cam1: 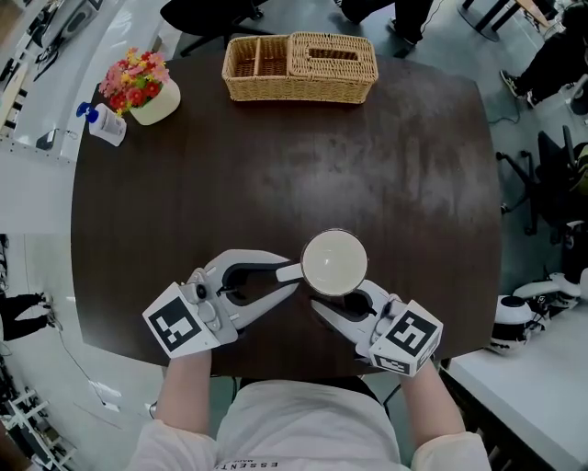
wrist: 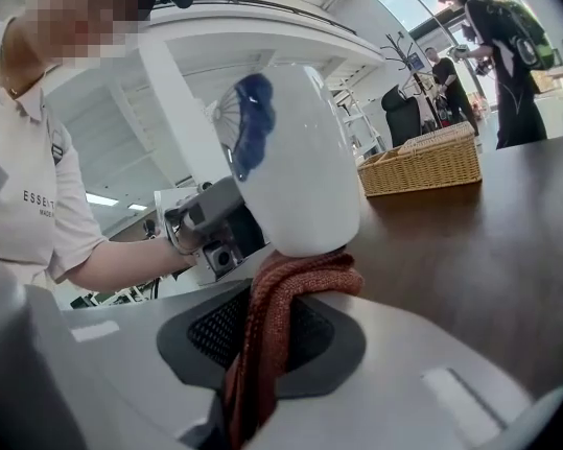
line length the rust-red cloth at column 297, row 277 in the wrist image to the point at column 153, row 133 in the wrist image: 309 cm.
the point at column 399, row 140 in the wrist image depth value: 109 cm.
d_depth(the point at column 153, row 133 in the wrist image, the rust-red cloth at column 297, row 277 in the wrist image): 172 cm.
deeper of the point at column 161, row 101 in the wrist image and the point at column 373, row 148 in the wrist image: The point at column 373, row 148 in the wrist image.
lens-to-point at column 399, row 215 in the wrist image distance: 29 cm.
